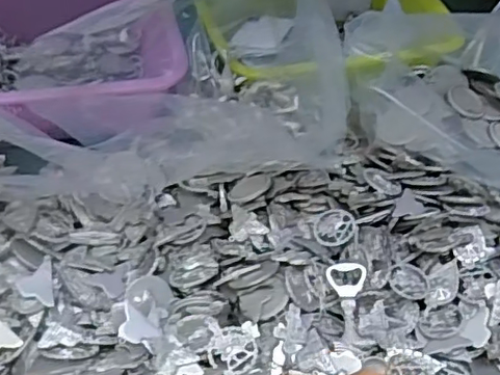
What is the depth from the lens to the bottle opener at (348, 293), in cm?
46.3
